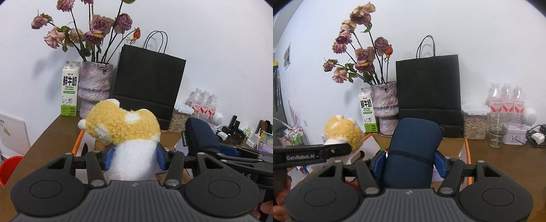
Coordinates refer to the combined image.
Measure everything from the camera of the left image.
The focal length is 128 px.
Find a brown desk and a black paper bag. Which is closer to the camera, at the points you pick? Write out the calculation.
Brown desk: at (49, 136), depth ≈ 35.3 cm
Black paper bag: at (148, 80), depth ≈ 47.8 cm
Compare the depths: 35.3 < 47.8
Closer: brown desk
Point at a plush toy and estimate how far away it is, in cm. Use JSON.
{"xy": [123, 126], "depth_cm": 14.3}
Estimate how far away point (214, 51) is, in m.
0.54
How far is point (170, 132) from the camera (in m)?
0.42
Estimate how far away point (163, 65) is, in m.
0.46
